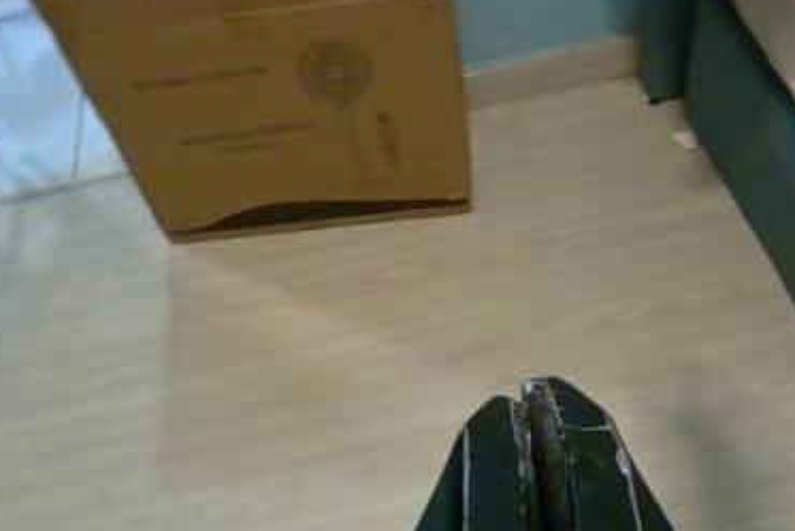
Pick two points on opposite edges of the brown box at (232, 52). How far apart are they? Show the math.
Physical size ≈ 41.1 cm
Edge pixels: (74, 72), (453, 25)
Apparent size = sqrt((453 - 74)^2 + (72 - 25)^2) = 382 px
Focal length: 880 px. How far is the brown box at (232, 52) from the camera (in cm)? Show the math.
Distance = focal length * physical size / apparent size = 880 * 41.1 / 382 = 94.7 cm
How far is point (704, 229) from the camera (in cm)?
110.1
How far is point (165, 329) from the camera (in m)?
1.09
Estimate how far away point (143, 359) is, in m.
1.06
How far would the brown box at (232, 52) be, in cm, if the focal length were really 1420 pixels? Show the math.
Distance = focal length * physical size / apparent size = 1420 * 41.1 / 382 = 152.8 cm
